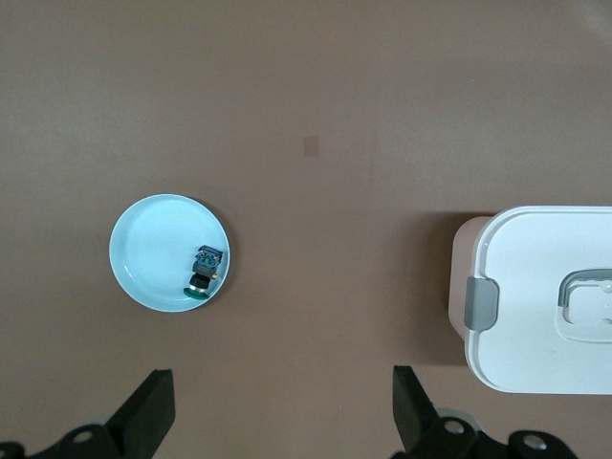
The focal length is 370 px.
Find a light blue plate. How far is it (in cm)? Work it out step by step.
Position in the image: (158, 236)
Edge pixels: (109, 252), (229, 252)
Size in pixels = 229 - 109 = 120 px
True size ~ 18.0 cm
Depth = focal length * true size / size in pixels = 370 * 18.0 / 120 = 55.5 cm
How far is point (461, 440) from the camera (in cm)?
9.8
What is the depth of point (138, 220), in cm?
56.8
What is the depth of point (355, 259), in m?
0.59
